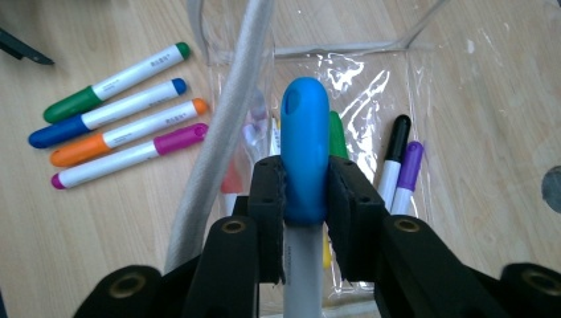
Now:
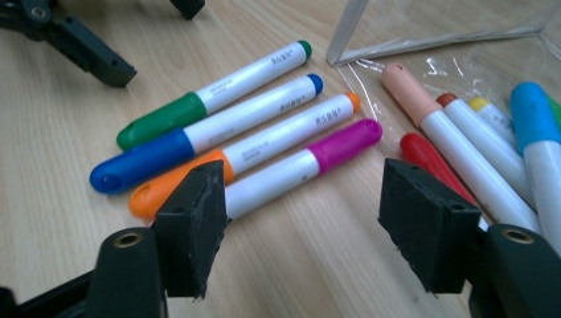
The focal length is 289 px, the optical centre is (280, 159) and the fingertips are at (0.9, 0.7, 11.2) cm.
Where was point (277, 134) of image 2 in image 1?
[137, 128]
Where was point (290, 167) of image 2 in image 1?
[139, 151]
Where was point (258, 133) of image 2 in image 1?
[128, 123]
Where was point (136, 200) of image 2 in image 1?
[53, 158]
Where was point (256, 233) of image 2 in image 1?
[121, 181]
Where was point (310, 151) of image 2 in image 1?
[153, 143]
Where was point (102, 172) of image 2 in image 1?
[33, 138]
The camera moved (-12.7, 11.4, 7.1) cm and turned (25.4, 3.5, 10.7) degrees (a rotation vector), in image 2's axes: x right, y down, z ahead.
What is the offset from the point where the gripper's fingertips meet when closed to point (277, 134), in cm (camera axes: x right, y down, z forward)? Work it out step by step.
Same point in image 1: (137, 128)
Lens distortion: small
With the camera's turn undone = (137, 128) rotated by (-25.4, -3.5, -10.7) degrees = (111, 294)
Shift in x = 111 - 277 = -166 px
Pixels from centre = 111 - 280 = -169 px
Depth = (focal length · move right - pixels from centre · move ahead) / shift = (289 · (-12.7) - (-169) · 7.1) / (-166) = (-3670.3 - (-1199.9)) / (-166) = -2470.4 / (-166) = 14.9 cm
Right of the camera = (x - centre x) · depth / focal length = (277 - 280) · 14.9 / 289 = -0.2 cm
Down from the camera = (y - centre y) · depth / focal length = (134 - 159) · 14.9 / 289 = -1.3 cm
Offset = (right, down, depth) - fingertips = (-0.2, -1.3, 14.9) - (0.9, 0.7, 11.2) = (-1.1, -2.0, 3.7) cm
Between the fingers? no
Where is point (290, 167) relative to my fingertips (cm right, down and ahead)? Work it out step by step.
Same point in image 1: (139, 151)
Lens distortion: small
With the camera's turn undone = (139, 151) rotated by (-25.4, -3.5, -10.7) degrees = (112, 322)
Shift in x = 112 - 290 = -178 px
Pixels from centre = 112 - 280 = -168 px
Depth = (focal length · move right - pixels from centre · move ahead) / shift = (289 · (-12.7) - (-168) · 7.1) / (-178) = (-3670.3 - (-1192.8)) / (-178) = -2477.5 / (-178) = 13.9 cm
Right of the camera = (x - centre x) · depth / focal length = (290 - 280) · 13.9 / 289 = 0.5 cm
Down from the camera = (y - centre y) · depth / focal length = (167 - 159) · 13.9 / 289 = 0.4 cm
Offset = (right, down, depth) - fingertips = (0.5, 0.4, 13.9) - (0.9, 0.7, 11.2) = (-0.4, -0.3, 2.7) cm
Between the fingers? no
